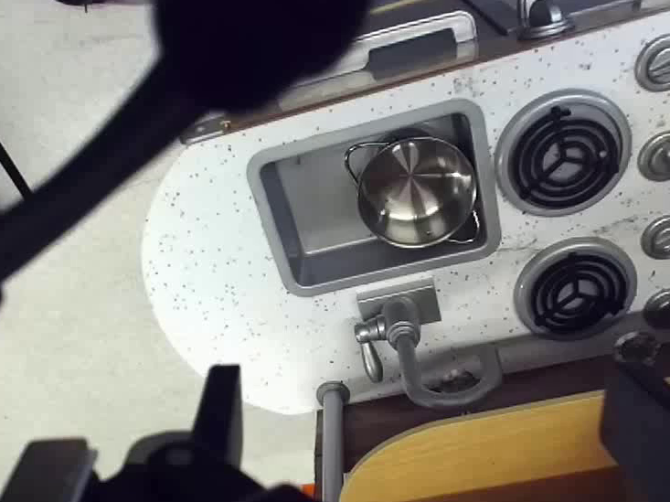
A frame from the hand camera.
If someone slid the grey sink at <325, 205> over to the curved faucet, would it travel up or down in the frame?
down

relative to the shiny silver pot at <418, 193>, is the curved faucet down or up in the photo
down

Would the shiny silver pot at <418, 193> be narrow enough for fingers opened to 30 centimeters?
yes

